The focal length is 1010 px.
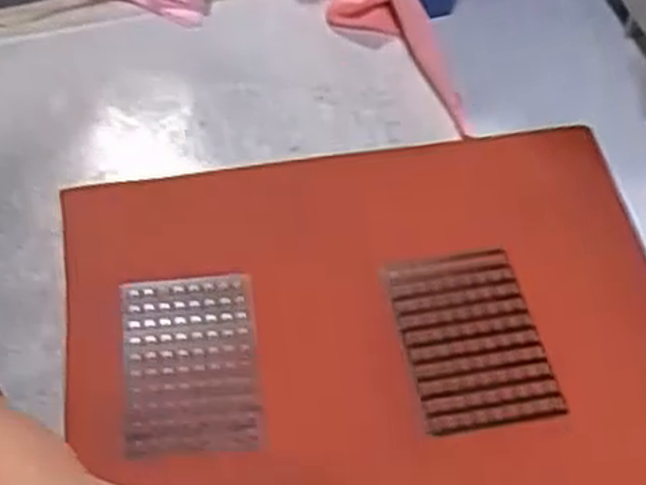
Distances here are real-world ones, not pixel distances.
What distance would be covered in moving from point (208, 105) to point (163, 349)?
0.510 feet

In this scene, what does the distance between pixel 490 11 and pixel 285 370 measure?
260mm

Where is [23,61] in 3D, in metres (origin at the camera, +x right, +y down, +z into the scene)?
(-0.165, -0.100, 0.552)

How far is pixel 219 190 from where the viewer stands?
0.499 metres

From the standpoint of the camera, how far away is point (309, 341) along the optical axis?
0.448 m

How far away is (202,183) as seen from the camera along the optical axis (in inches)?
19.61

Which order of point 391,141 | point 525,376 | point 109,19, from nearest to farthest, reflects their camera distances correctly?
point 525,376
point 391,141
point 109,19

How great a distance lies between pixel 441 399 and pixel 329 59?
218 mm

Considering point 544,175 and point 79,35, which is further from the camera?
point 79,35

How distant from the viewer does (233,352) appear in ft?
1.420

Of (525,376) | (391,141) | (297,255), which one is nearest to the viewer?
(525,376)

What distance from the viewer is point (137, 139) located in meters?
0.517

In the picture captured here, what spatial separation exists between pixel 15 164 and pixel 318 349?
188 mm

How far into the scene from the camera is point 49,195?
1.610 ft

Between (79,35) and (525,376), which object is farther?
(79,35)

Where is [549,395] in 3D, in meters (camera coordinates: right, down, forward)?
(0.092, 0.063, 0.421)

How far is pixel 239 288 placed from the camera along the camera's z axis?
45.0cm

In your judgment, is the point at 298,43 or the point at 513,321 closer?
the point at 513,321

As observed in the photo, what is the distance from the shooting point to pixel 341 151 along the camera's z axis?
51.8cm

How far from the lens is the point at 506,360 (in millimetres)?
431

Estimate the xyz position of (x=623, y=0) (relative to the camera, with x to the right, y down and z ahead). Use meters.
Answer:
(0.166, -0.134, 0.584)

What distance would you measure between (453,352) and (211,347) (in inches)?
4.05

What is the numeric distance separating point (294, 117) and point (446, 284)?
0.131 meters
